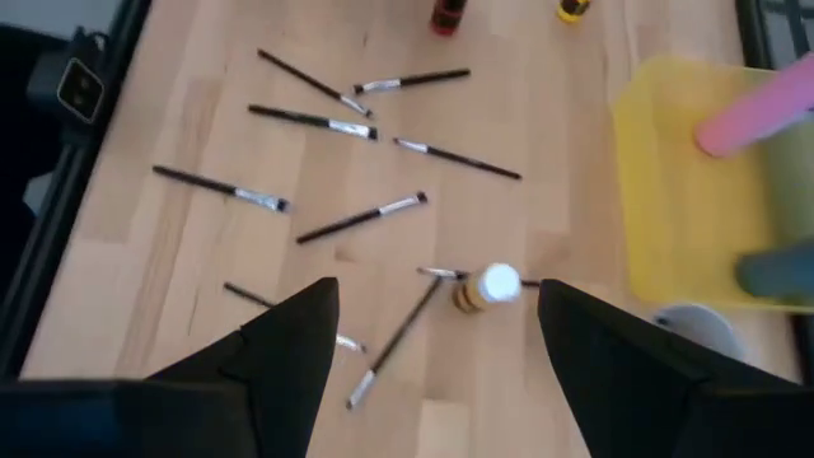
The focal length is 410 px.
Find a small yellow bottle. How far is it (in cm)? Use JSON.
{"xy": [487, 288], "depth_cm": 29.8}
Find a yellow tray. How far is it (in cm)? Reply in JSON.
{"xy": [693, 195], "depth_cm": 45.8}
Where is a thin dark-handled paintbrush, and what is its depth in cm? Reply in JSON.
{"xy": [267, 201], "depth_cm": 39.2}
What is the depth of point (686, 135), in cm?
48.0
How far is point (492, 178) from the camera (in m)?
0.432
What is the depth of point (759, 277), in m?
0.421
